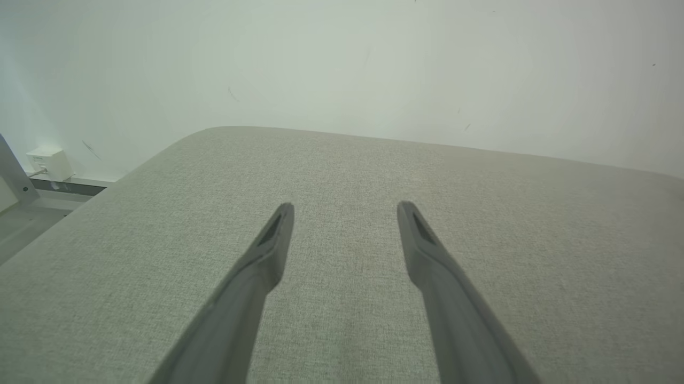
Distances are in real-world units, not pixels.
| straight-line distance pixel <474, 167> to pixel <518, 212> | 4 inches |
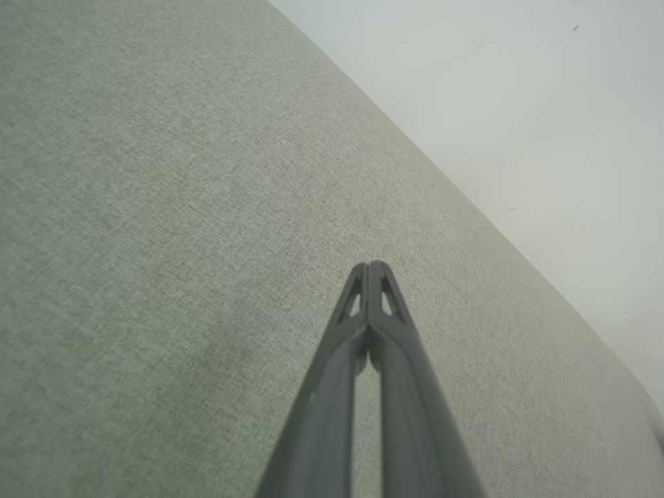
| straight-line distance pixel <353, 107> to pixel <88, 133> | 10 inches |
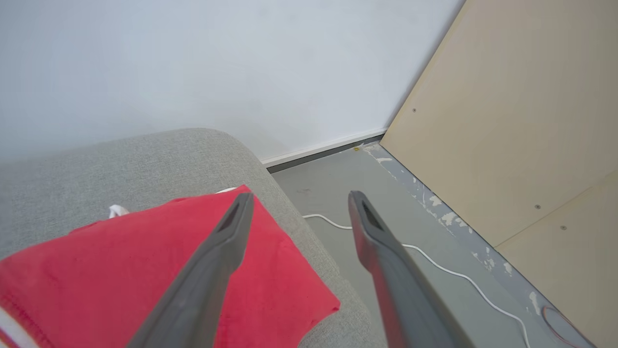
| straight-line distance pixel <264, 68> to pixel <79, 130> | 14 inches |
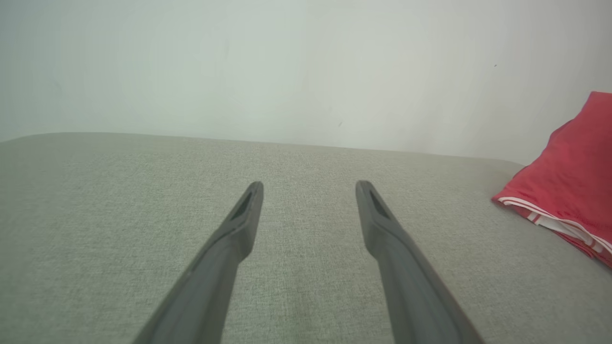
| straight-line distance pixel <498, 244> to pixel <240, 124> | 20 inches |
